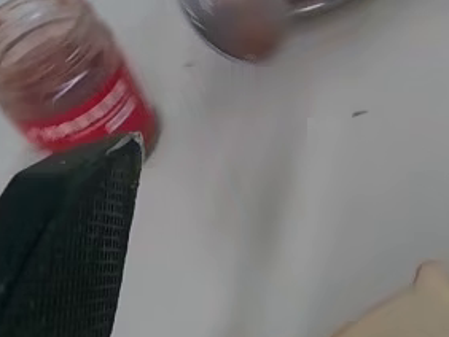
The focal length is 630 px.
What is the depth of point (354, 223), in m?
0.259
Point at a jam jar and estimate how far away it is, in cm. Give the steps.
Location: (61, 69)
Opposite edges: (9, 118), (121, 51)
Apparent span = sqrt((121 - 9)^2 + (118 - 51)^2) = 131 px
Real span: about 5.3 cm
Distance from the camera = focal length * real span / apparent span = 630 * 5.3 / 131 = 25.5 cm
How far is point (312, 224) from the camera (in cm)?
26.3
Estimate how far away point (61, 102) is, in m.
0.256
